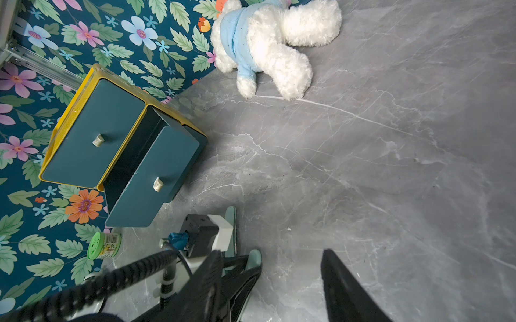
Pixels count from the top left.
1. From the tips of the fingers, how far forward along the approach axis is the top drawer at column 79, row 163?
20.7 centimeters.
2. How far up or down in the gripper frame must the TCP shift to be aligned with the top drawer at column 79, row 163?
6.0 centimeters down.
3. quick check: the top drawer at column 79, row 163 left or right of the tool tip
Left.
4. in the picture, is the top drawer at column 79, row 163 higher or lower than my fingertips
Higher.
